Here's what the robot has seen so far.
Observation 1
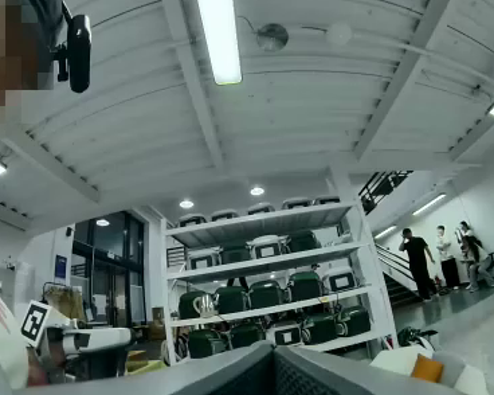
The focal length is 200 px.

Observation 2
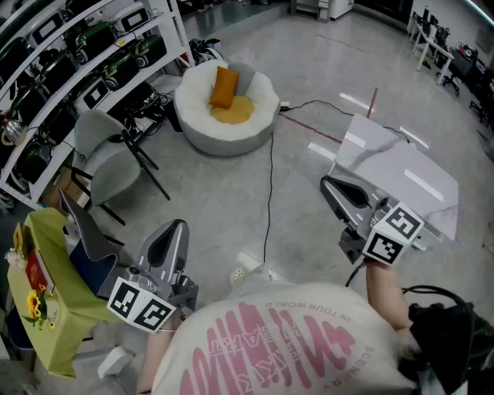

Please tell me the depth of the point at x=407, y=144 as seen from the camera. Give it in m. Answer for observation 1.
about 2.64 meters
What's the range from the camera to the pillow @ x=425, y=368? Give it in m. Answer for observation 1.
about 0.67 meters
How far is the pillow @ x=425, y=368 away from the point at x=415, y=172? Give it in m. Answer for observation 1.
about 4.34 meters
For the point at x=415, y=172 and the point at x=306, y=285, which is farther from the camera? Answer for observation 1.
the point at x=415, y=172
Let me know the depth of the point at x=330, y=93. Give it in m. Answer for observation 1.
about 1.97 meters
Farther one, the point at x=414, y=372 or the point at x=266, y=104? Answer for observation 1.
the point at x=266, y=104
